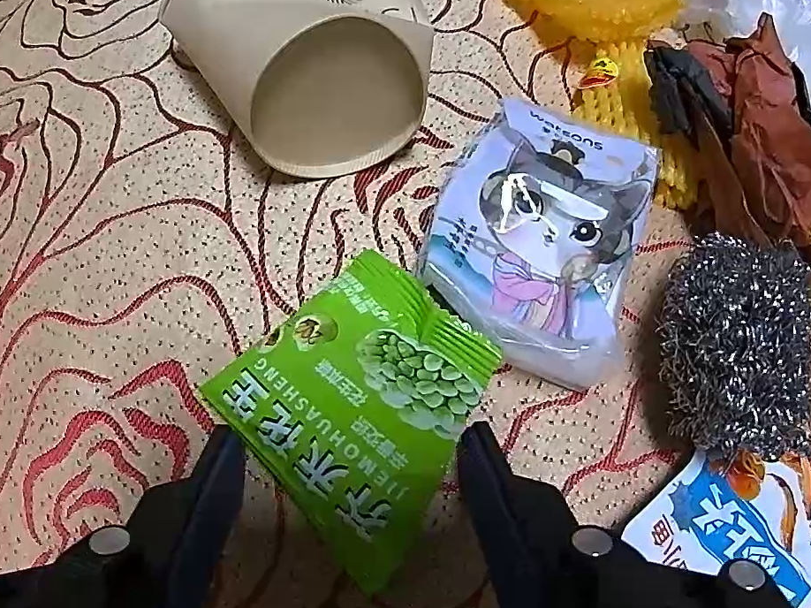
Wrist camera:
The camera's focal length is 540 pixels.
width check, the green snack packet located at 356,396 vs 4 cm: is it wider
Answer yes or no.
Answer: yes
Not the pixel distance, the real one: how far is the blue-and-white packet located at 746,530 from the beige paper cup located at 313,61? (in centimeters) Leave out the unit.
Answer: 16.8
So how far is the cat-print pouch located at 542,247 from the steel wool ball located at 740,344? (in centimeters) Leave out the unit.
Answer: 5.4
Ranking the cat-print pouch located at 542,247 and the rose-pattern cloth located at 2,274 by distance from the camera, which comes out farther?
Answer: rose-pattern cloth
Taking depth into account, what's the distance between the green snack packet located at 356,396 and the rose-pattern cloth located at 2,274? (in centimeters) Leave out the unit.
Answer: 12.1
